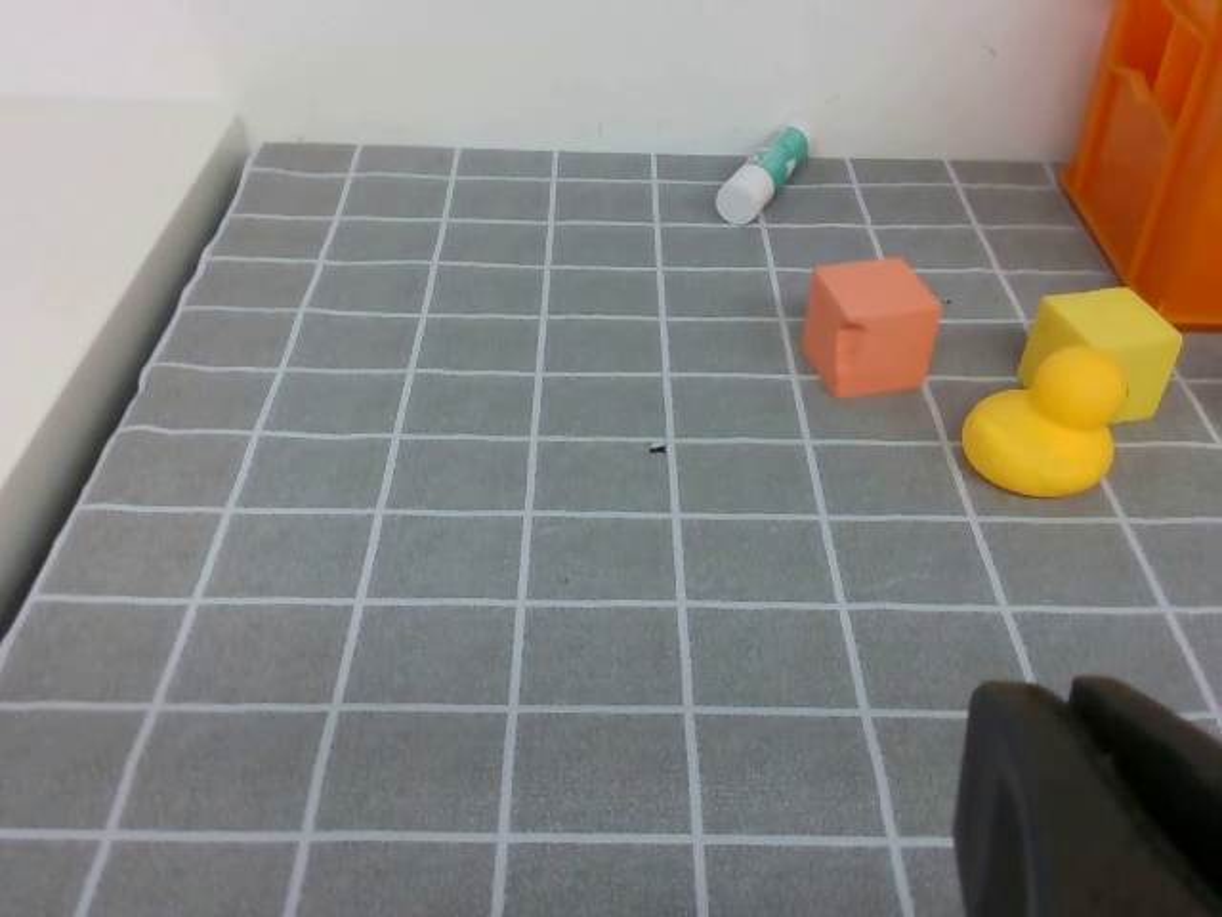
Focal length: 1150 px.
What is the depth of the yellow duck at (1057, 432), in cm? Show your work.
Actual span ≈ 3.8 cm
Edge pixels: (1029, 390), (1092, 485)
Apparent span = √((1092 - 1029)² + (485 - 390)²) = 114 px
Distance from the camera = focal length × actual span / apparent span = 1150 × 3.8 / 114 = 38.3 cm
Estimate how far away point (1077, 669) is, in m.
0.335
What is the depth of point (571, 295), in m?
0.484
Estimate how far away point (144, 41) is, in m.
0.555
